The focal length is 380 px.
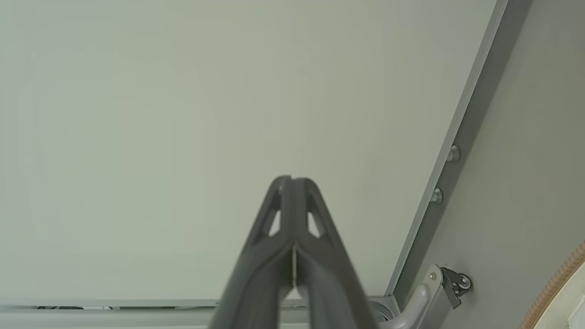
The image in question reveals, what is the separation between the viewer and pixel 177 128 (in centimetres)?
64.9

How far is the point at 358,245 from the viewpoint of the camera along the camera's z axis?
2.824 feet

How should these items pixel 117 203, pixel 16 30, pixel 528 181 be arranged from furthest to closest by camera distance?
pixel 117 203 > pixel 528 181 > pixel 16 30

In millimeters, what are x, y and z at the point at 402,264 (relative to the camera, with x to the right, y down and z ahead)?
(264, 244, 920)

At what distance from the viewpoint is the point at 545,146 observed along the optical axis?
23.57 inches

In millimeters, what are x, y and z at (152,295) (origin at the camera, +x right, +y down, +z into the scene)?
(-314, 297, 840)

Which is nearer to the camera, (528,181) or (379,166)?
(528,181)

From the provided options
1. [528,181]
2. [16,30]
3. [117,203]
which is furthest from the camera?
[117,203]

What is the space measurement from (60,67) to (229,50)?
259 mm

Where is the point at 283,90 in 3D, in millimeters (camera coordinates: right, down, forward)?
(-16, -127, 643)

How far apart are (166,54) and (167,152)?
179 millimetres

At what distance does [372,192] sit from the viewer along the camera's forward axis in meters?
0.79

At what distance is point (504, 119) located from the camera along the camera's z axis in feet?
2.27

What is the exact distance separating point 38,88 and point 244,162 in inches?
13.96

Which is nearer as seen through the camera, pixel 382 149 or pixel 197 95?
pixel 197 95

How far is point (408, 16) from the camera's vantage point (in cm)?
60.3

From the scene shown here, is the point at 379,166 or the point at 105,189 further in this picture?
the point at 379,166

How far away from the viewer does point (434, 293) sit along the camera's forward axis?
0.77 meters

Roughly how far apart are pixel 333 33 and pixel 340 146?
212 millimetres

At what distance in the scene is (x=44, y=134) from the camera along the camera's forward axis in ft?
1.98

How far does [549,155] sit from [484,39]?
217 mm

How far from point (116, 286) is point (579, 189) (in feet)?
2.83

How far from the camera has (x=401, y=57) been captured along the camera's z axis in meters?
0.64
